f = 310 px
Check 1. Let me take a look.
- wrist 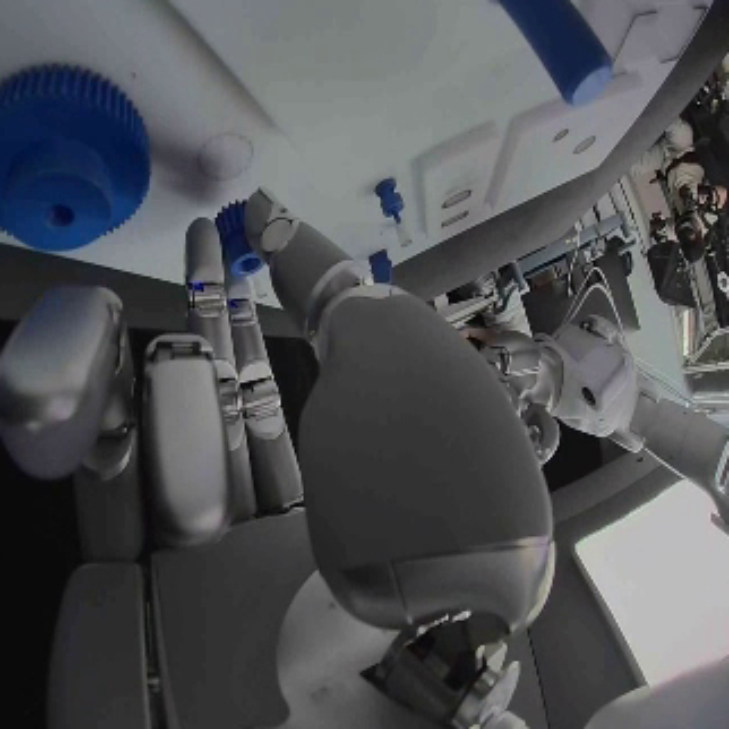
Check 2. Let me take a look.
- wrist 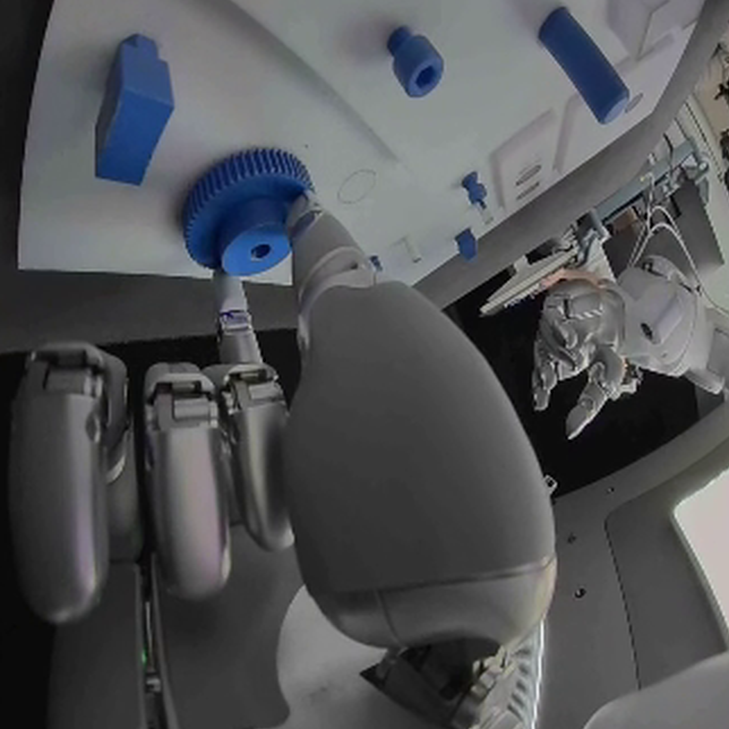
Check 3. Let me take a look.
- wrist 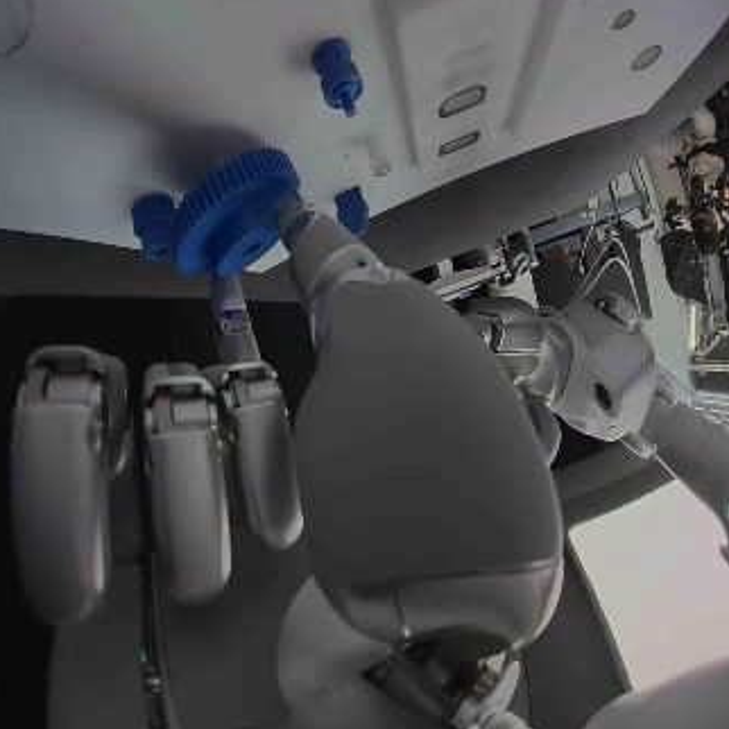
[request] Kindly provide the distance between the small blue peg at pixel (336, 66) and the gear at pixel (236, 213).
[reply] They're about 6.0cm apart.
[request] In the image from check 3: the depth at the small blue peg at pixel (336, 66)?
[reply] The small blue peg at pixel (336, 66) sits about 7.9cm away.
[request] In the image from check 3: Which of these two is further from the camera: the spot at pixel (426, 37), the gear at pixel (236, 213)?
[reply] The gear at pixel (236, 213), it's more distant.
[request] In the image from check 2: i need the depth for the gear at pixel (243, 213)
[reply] It's roughly 10.3cm from the lens.
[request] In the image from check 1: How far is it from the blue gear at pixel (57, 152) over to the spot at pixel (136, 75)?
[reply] Straight line: 2.9cm.
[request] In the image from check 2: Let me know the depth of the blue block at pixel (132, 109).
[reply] Approximately 4.0cm.
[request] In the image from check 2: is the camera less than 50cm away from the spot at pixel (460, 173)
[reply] Yep.
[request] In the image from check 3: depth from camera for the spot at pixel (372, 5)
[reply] About 6.8cm from the camera.
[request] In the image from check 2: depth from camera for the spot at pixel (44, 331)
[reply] 10.9cm, roughly.
